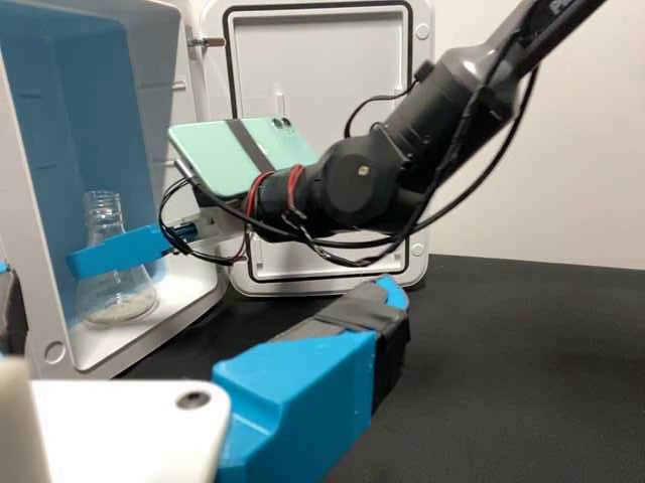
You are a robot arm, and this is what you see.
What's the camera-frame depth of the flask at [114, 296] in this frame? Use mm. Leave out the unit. 472
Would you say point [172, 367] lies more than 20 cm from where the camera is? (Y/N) Y
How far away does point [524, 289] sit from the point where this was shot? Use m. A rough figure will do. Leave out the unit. 0.60
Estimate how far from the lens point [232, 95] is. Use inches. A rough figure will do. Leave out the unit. 21
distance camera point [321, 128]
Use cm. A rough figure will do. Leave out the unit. 55
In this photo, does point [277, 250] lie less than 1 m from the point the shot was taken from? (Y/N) Y
